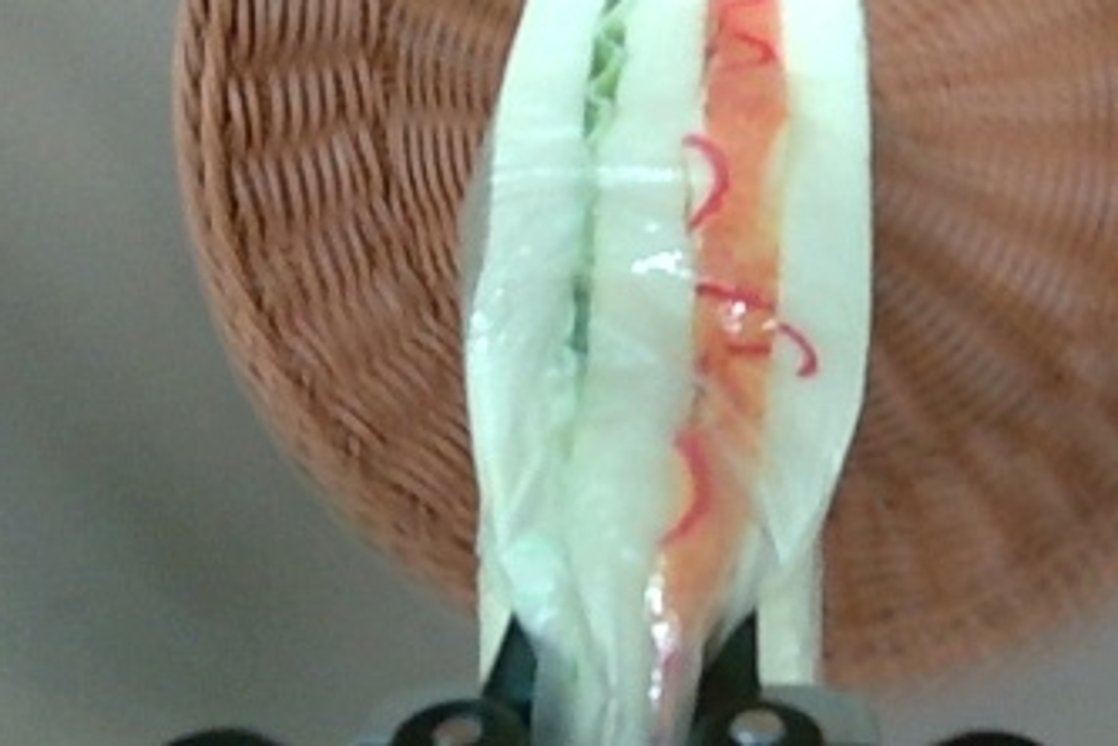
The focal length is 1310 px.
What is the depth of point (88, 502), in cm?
42.4
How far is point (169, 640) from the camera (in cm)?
42.9
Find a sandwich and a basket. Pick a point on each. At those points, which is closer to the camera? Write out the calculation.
Sandwich: pixel (669, 290), depth ≈ 14.7 cm
Basket: pixel (1072, 122), depth ≈ 34.6 cm
Compare the depths: 14.7 < 34.6
Closer to the camera: sandwich
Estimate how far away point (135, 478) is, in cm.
42.1
